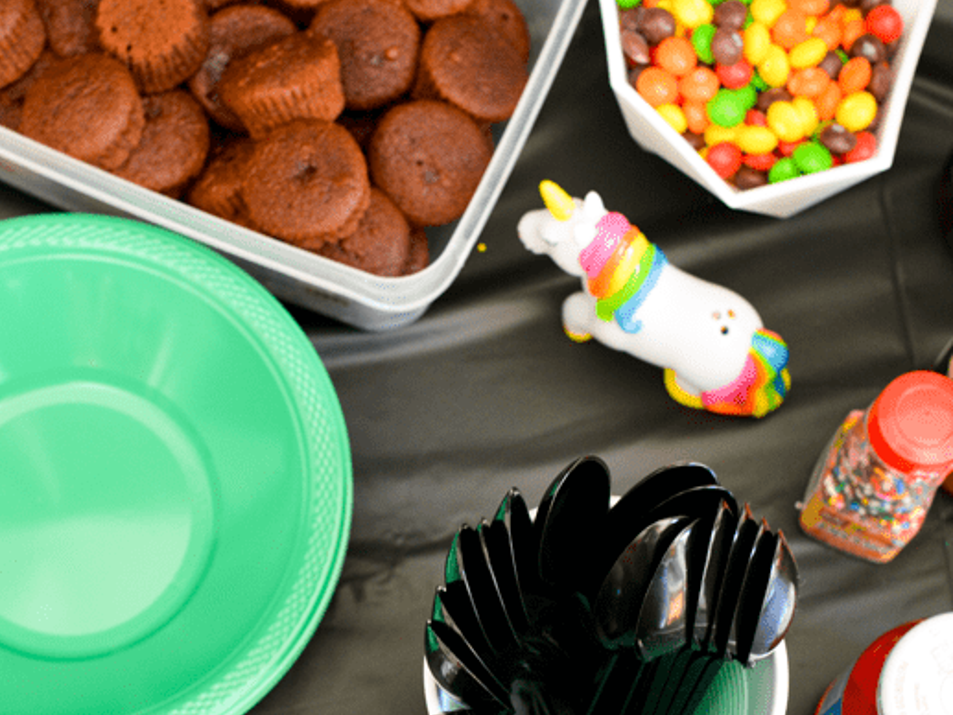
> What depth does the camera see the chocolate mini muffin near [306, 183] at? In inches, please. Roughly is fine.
Somewhere near 23 in.
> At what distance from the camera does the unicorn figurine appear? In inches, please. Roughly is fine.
Its depth is about 22 in.
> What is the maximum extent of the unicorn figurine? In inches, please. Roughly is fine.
Around 4 in long.
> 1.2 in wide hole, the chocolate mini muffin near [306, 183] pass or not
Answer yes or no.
no
